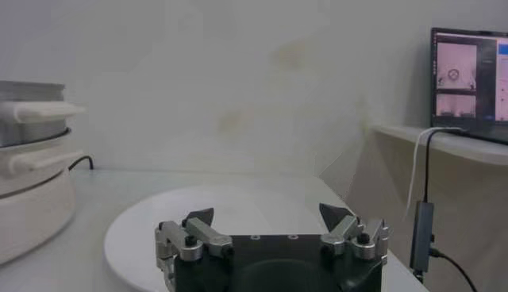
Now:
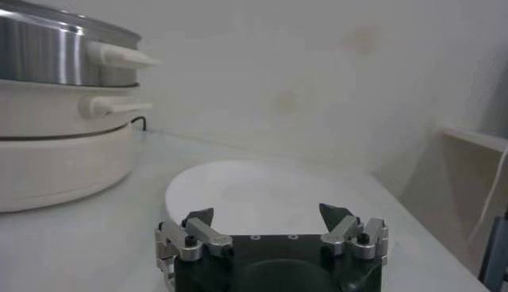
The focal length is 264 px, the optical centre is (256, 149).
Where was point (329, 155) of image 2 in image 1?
[278, 166]
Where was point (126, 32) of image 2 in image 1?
[44, 86]
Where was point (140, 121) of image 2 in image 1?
[86, 160]
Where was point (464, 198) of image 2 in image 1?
[403, 185]
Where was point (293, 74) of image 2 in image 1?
[231, 95]
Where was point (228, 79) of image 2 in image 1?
[169, 107]
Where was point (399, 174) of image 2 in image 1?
[344, 173]
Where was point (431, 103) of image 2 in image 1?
[360, 105]
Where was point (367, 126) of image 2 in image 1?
[308, 134]
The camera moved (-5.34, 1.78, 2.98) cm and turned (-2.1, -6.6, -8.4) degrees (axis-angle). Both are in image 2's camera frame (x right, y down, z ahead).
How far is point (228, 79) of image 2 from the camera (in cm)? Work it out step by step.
Same point in image 1: (169, 107)
Lens distortion: small
With the camera's turn undone = (169, 107) rotated by (2.1, 6.6, 8.4) degrees = (209, 89)
Shift in x = 209 - 228 = -19 px
Pixels from centre = 209 - 256 = -47 px
Depth = (focal length * move right - pixels from centre * move ahead) / shift = (264 * (-5.34) - (-47) * 2.98) / (-19) = (-1409.76 - (-140.06)) / (-19) = -1269.7 / (-19) = 66.8 cm
